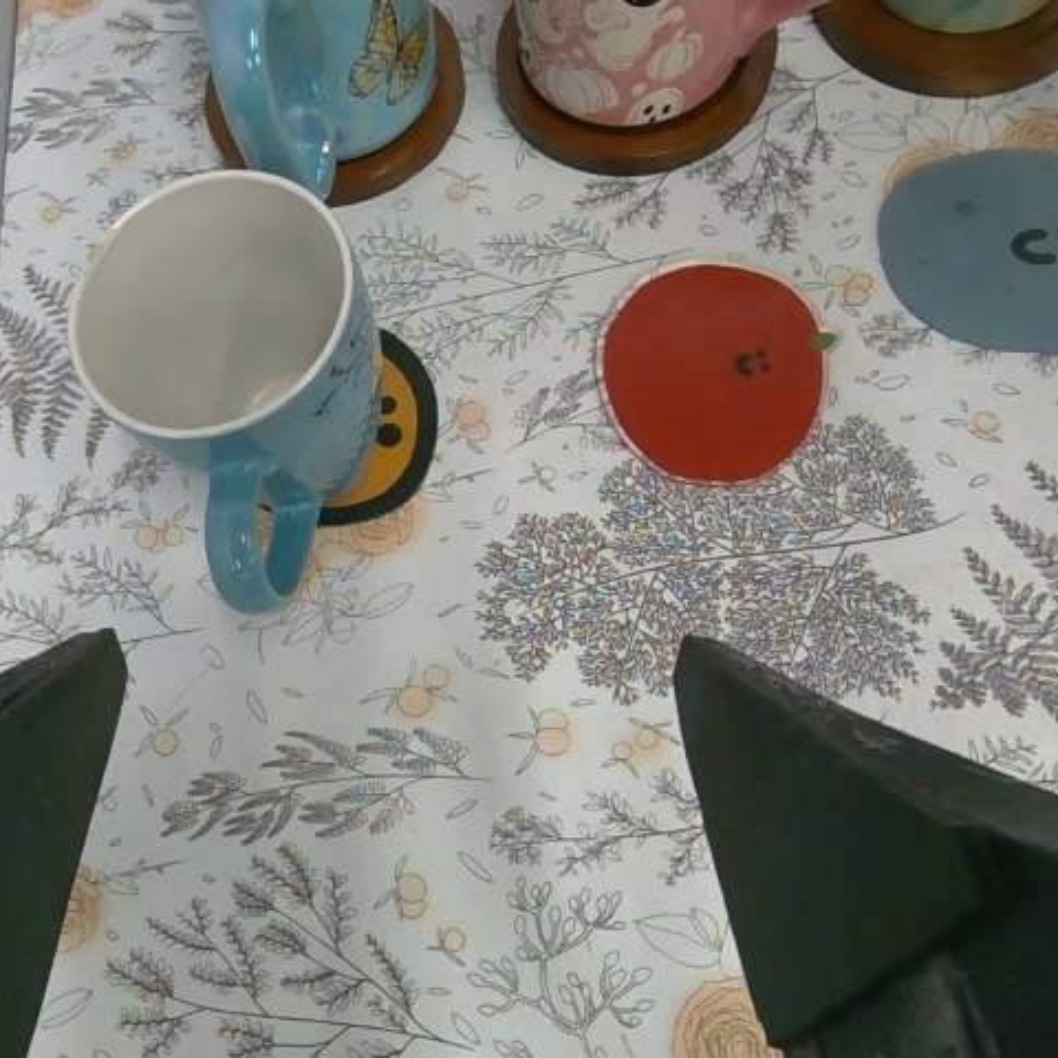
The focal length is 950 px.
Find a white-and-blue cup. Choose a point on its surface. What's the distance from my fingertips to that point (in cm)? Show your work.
Where the fingertips would meet: pixel (393, 659), depth ≈ 14.9 cm
White-and-blue cup: pixel (225, 329), depth ≈ 31.4 cm
Forward = object depth - fingertip depth = 31.4 - 14.9 = 16.5 cm
Right of the fingertips ≈ -5.8 cm
Down from the fingertips ≈ -8.8 cm
Total distance = sqrt(forward^2 + right^2 + down^2) = sqrt(16.5^2 + (-5.8)^2 + (-8.8)^2) = 19.6 cm
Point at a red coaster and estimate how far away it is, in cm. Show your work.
Position in the image: (710, 362)
Edges: (602, 351), (822, 395)
Size in pixels = sqrt((822 - 602)^2 + (395 - 351)^2) = 224 px
True size ≈ 7.8 cm
Depth = focal length * true size / size in pixels = 950 * 7.8 / 224 = 33.1 cm
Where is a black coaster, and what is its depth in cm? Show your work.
Position in the image: (380, 494)
Edges: (365, 519), (418, 361)
Size in pixels = sqrt((418 - 365)^2 + (519 - 361)^2) = 167 px
True size ≈ 6.4 cm
Depth = focal length * true size / size in pixels = 950 * 6.4 / 167 = 36.4 cm
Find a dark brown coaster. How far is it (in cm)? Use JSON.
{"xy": [931, 65], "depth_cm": 35.2}
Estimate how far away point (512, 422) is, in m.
0.347
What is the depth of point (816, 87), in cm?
36.7
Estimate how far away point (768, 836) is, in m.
0.113
